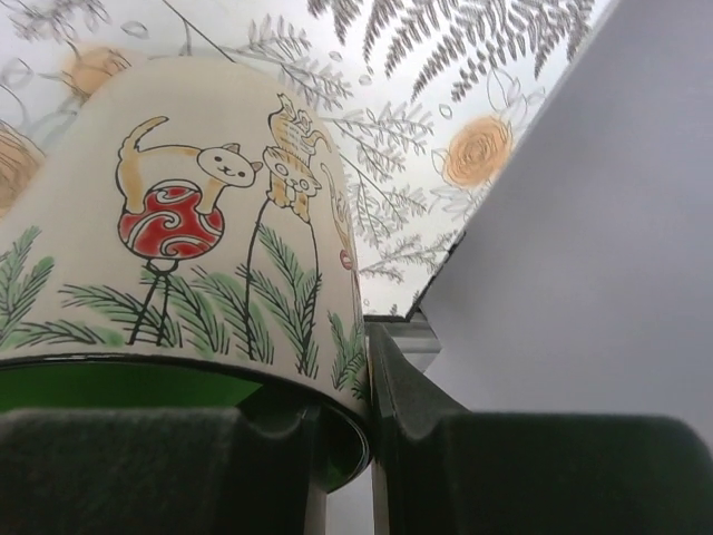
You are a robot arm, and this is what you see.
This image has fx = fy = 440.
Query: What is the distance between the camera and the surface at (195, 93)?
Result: approximately 122 mm
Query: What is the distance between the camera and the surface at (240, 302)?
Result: approximately 84 mm
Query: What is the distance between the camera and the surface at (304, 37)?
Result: approximately 164 mm
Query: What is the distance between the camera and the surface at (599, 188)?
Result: approximately 243 mm
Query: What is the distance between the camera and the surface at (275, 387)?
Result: approximately 84 mm
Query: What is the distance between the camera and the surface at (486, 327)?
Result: approximately 311 mm
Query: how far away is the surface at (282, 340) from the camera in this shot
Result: approximately 86 mm
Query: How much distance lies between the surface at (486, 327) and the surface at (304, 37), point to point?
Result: approximately 224 mm
